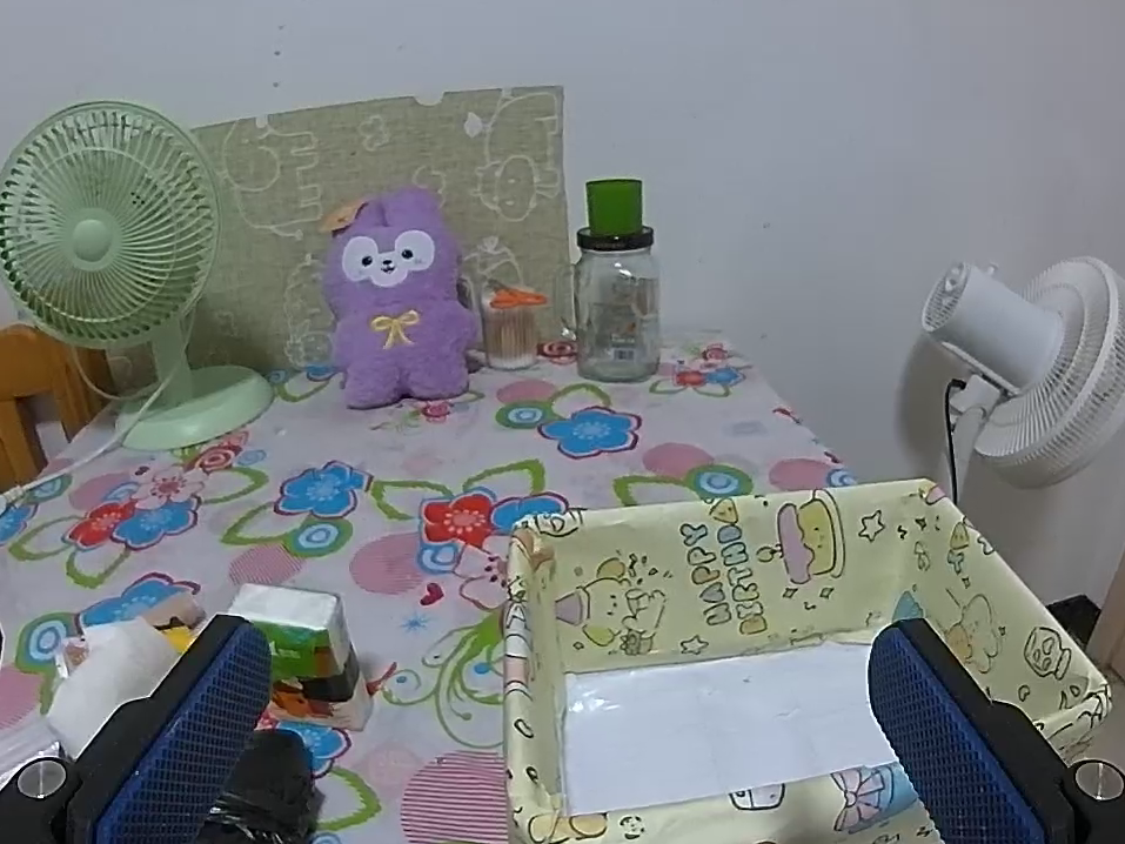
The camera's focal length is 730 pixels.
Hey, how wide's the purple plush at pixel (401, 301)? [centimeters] about 13.7cm
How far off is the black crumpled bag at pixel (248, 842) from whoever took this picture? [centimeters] about 22.4cm
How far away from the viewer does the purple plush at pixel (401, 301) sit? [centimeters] about 66.4cm
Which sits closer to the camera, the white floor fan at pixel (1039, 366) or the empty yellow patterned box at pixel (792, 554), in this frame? the empty yellow patterned box
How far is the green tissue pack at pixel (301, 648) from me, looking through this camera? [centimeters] about 29.2cm
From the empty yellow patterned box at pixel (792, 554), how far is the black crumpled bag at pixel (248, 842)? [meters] about 0.263m
